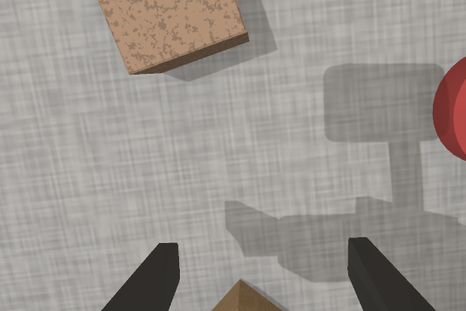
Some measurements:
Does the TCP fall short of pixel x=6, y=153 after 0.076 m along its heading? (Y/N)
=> N
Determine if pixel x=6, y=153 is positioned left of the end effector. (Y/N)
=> Y
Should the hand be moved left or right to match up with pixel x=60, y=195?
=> left
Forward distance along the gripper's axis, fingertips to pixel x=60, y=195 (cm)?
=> 6 cm
